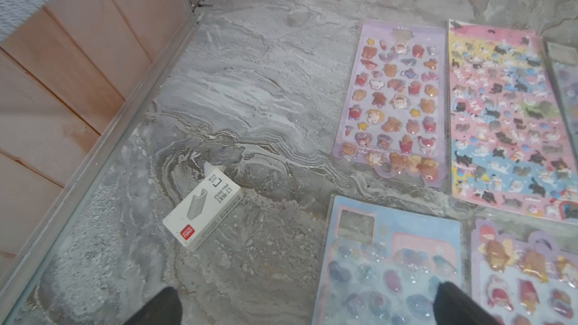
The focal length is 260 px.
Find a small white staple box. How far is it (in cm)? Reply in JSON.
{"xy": [203, 210], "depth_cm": 20.0}
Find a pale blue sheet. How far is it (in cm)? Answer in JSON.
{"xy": [386, 274], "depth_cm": 18.1}
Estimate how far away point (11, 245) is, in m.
0.230
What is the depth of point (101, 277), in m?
0.194
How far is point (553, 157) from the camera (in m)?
0.217
